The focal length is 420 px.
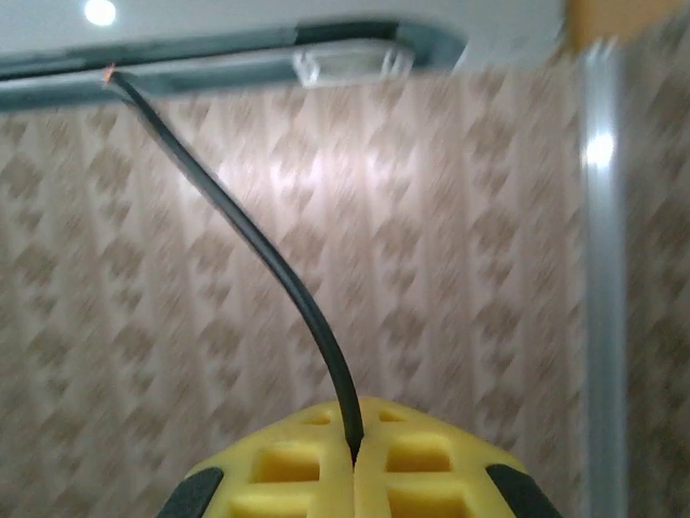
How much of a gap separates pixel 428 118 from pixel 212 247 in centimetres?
37.0

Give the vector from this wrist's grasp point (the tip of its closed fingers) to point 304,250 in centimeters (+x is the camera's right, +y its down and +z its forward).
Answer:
(-6.6, -4.7, 53.7)

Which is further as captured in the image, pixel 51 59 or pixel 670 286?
pixel 51 59

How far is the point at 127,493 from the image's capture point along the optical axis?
2.262ft

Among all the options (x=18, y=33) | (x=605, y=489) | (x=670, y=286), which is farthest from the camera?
(x=18, y=33)

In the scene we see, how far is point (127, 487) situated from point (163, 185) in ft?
1.638

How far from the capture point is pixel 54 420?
680 mm

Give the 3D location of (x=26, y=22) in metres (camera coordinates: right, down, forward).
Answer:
(-1.742, -1.279, 2.259)

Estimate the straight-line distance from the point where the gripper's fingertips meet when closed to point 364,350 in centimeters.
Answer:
56.1

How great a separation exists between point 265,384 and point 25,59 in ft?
8.623

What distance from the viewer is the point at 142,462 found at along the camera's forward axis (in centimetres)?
68.2

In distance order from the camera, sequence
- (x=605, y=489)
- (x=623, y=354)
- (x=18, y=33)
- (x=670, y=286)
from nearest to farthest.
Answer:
(x=670, y=286) → (x=623, y=354) → (x=605, y=489) → (x=18, y=33)

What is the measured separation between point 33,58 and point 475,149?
269.9cm

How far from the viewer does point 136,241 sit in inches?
25.20

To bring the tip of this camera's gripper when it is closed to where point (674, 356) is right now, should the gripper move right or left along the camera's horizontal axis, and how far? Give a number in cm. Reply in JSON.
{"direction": "right", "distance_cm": 37.7}

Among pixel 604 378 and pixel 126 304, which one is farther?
pixel 126 304

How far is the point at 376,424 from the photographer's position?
0.249ft

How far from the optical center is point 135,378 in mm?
666

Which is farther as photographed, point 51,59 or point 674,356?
point 51,59

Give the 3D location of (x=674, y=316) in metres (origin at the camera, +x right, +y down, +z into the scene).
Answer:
(0.374, 0.067, 0.477)

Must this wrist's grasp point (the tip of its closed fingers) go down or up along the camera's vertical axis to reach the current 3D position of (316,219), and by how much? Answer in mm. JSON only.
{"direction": "up", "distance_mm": 93}

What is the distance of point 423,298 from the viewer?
0.630 meters

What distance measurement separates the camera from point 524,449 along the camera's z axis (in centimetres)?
64.9

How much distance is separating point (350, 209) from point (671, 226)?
1.287 feet

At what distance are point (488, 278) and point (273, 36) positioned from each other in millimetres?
2132

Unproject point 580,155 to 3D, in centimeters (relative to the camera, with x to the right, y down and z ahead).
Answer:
(33.0, -14.6, 59.3)

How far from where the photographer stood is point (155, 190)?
2.065 feet
